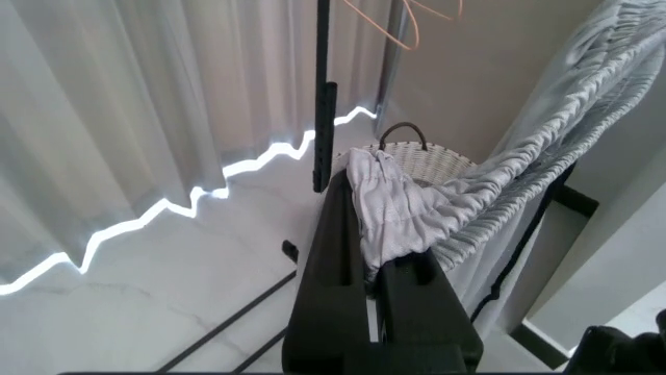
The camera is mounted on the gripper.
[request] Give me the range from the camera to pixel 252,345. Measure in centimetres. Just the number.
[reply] 102.9
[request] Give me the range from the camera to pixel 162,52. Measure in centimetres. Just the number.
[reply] 105.9
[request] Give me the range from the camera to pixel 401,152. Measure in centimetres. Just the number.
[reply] 104.7
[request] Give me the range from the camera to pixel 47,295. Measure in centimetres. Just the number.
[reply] 110.7
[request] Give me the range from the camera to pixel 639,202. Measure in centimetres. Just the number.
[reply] 73.1
